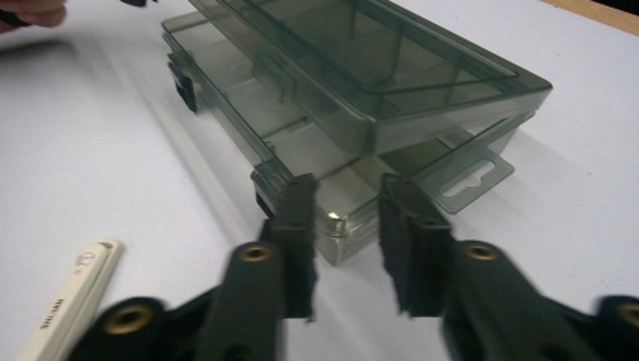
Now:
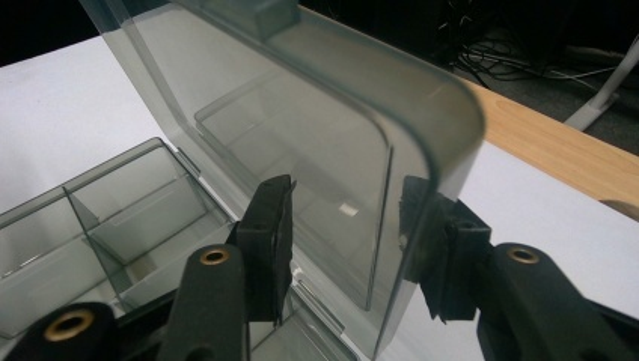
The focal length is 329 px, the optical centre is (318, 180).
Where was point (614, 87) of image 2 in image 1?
out of view
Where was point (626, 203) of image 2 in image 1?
out of view
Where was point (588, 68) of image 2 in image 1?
out of view
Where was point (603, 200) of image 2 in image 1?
out of view
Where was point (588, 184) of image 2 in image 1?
out of view
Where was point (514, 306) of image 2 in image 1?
on the gripper
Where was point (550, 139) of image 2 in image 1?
out of view
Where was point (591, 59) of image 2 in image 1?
out of view
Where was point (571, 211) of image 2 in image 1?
out of view
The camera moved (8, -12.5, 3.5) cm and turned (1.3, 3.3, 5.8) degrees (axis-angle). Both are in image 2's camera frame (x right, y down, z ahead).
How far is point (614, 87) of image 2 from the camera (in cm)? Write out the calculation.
In image 1: out of view, so can't triangulate
Depth ≈ 120.5 cm
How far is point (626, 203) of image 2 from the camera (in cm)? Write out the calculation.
In image 1: out of view, so can't triangulate
Depth ≈ 25.2 cm
